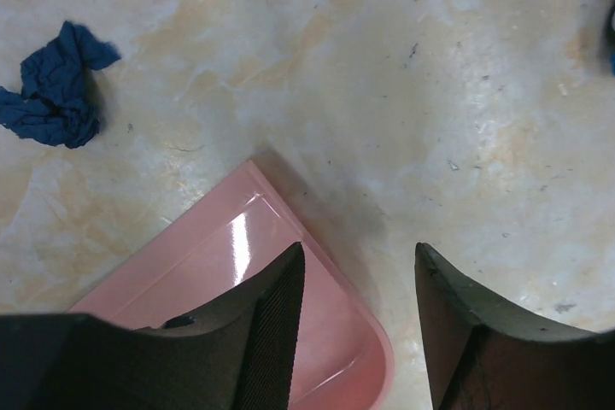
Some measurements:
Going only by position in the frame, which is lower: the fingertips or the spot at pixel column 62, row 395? The spot at pixel column 62, row 395 is lower in the frame.
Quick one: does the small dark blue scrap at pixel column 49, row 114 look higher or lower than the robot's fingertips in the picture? In the picture, the small dark blue scrap at pixel column 49, row 114 appears higher than the robot's fingertips.
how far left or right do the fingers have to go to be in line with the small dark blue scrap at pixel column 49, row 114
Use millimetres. My estimate is 115 millimetres to the left.
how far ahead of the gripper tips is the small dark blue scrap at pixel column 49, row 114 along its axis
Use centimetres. It's 3.1 centimetres.
